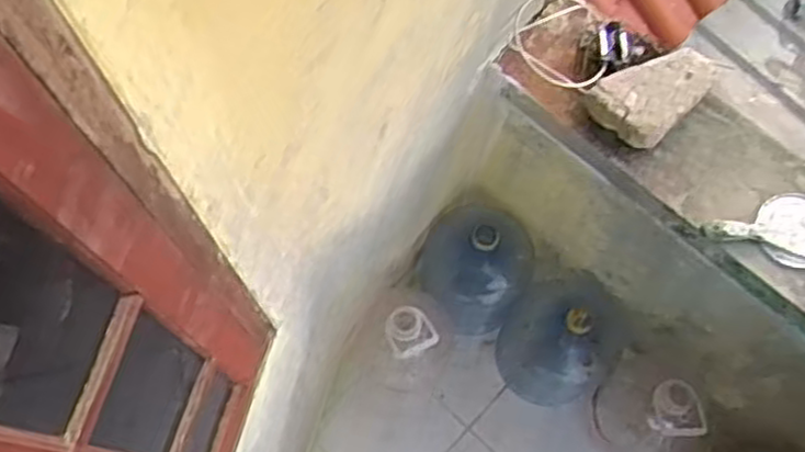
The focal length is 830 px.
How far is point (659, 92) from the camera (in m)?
1.33
